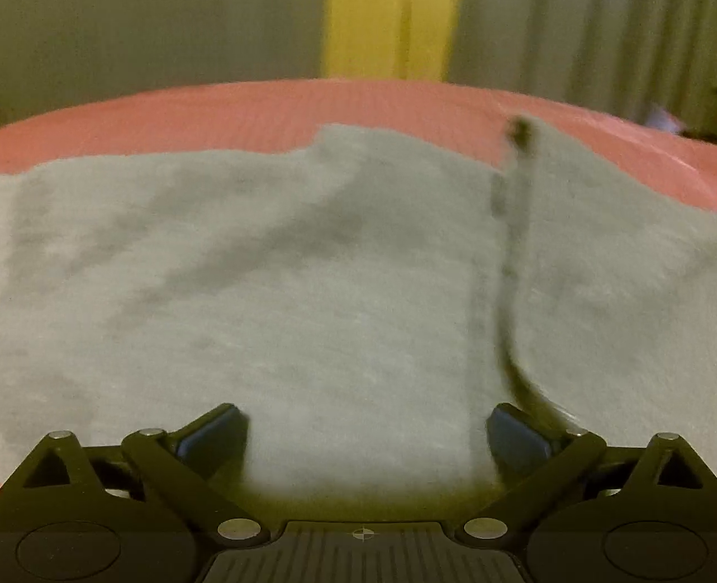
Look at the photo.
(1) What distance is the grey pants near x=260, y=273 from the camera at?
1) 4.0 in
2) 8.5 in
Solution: 2) 8.5 in
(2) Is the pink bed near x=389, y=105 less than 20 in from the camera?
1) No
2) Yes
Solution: 2) Yes
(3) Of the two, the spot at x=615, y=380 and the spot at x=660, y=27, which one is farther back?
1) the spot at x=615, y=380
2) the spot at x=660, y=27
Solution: 2) the spot at x=660, y=27
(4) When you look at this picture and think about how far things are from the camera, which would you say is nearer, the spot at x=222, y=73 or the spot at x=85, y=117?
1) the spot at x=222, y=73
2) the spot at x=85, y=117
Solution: 2) the spot at x=85, y=117
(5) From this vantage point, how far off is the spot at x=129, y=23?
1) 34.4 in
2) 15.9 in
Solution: 1) 34.4 in
